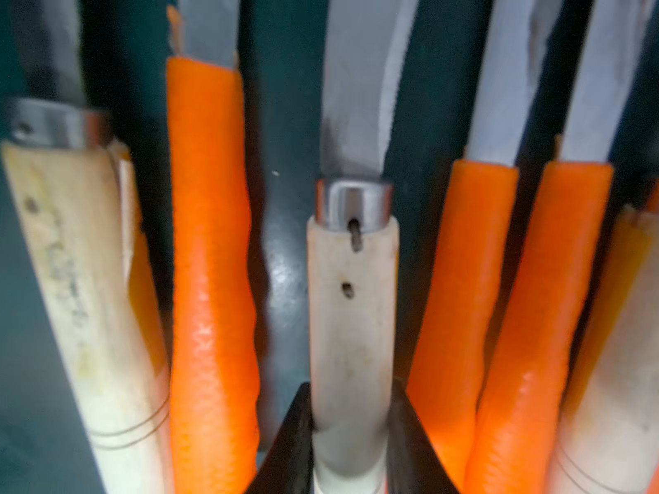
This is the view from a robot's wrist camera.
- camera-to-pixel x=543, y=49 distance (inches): 2.3
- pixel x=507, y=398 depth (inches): 3.2
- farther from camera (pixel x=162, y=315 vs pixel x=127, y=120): pixel x=162, y=315
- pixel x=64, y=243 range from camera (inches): 2.6
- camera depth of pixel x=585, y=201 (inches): 2.5
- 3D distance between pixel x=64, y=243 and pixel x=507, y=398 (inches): 4.9
